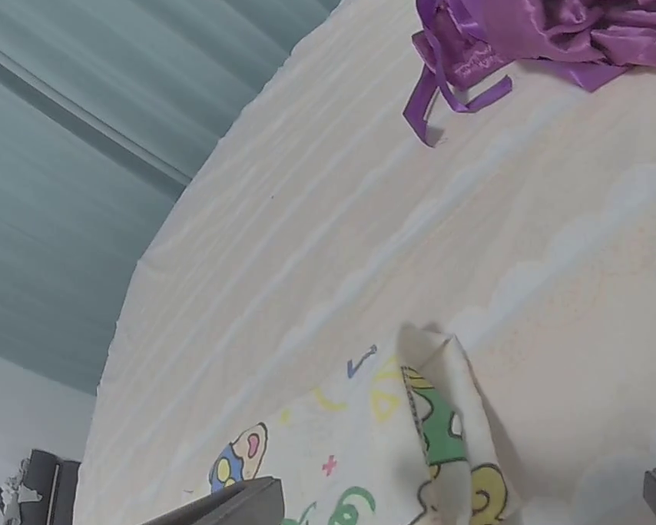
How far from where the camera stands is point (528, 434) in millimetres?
108

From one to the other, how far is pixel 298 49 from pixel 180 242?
1.830 feet

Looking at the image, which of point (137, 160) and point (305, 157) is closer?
point (305, 157)

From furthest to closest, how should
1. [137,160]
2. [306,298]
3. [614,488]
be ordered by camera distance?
[137,160]
[306,298]
[614,488]

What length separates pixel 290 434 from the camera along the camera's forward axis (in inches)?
6.28

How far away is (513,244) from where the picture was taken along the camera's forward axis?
148 millimetres

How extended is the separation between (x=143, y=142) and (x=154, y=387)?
122.1 cm

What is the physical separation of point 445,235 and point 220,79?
1.400 m

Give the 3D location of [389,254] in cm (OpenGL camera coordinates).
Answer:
(3.3, 0.4, -21.3)

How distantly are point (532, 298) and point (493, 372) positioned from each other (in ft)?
0.101

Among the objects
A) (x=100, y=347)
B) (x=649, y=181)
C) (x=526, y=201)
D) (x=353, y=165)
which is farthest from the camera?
(x=100, y=347)

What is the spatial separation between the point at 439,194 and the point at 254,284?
205 millimetres

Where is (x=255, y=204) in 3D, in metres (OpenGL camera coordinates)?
(-0.087, 0.068, -0.486)

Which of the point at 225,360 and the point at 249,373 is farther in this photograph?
the point at 225,360

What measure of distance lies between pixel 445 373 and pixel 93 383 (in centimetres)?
258.0

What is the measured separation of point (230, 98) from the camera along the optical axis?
1.402 metres

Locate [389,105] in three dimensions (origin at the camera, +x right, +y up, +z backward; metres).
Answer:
(0.046, 0.130, -0.317)

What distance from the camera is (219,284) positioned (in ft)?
1.495

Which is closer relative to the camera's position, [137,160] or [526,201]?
[526,201]

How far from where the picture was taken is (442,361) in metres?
0.148

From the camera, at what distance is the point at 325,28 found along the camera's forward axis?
0.842 metres

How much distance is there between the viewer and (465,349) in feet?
0.473

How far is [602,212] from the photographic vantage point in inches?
4.72
